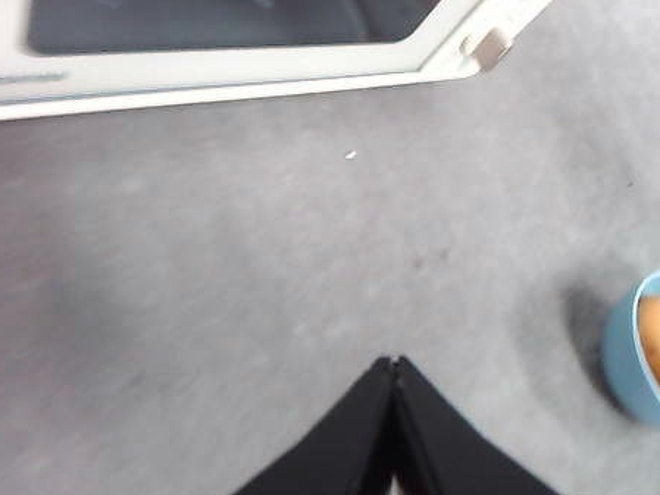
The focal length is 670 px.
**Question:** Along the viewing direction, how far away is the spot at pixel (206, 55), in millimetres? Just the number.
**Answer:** 353

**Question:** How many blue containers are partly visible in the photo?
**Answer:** Just one

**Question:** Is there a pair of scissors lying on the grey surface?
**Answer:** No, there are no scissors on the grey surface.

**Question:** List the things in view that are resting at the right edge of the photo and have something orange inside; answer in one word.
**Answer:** Container

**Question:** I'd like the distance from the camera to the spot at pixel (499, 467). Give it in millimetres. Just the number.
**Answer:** 85

